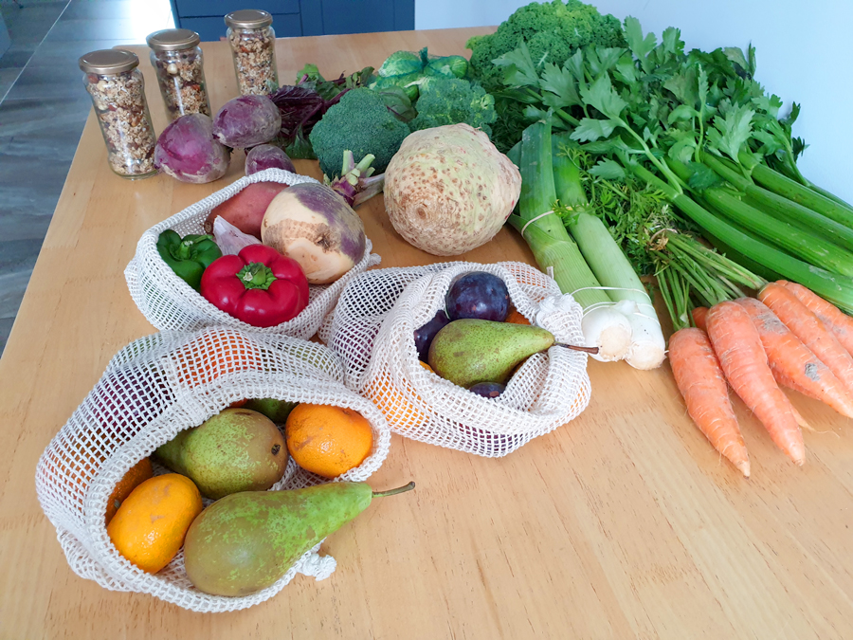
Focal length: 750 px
[request] depth from camera for point <295, 447>
1: 0.126 metres
2: 0.201 metres
3: 0.320 metres
4: 0.509 metres
[reply] 4
[request] Estimate how far from the lens the glass jar with granola at <121, 110> is.
1: 0.460 metres
2: 0.797 metres
[reply] 2
[request] Distance of the carrot at <753, 376> from the lens?
1: 0.587 metres
2: 0.312 metres
[reply] 1
